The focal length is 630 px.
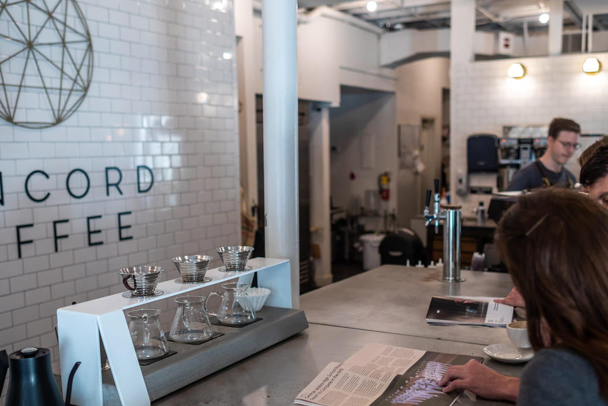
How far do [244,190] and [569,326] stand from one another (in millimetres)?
5421

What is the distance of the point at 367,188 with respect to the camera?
10358mm

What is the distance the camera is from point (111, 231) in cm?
396

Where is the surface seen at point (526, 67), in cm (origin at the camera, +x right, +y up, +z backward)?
(272, 164, -777)

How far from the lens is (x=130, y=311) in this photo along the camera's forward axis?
78.2 inches

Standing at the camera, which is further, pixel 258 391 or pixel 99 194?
pixel 99 194

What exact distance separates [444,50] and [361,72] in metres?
1.33

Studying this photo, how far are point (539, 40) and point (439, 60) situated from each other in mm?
1743

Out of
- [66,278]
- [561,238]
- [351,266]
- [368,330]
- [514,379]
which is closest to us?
[561,238]

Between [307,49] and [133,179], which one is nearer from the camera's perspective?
[133,179]

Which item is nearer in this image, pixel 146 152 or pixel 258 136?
pixel 146 152

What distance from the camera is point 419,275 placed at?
13.0 ft

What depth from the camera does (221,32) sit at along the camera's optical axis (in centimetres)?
487

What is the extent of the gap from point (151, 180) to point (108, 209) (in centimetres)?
42

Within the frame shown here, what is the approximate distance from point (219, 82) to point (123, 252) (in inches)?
61.4

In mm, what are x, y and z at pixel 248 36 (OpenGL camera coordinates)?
(-553, 1657, -6471)

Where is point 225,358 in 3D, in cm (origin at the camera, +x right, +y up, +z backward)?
(-28, -54, -219)

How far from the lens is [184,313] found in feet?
7.14

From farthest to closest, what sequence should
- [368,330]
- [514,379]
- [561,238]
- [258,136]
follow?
[258,136] → [368,330] → [514,379] → [561,238]

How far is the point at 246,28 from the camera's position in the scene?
6.41 meters

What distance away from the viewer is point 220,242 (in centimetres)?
488

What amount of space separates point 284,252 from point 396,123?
24.3ft

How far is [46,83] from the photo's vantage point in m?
3.54
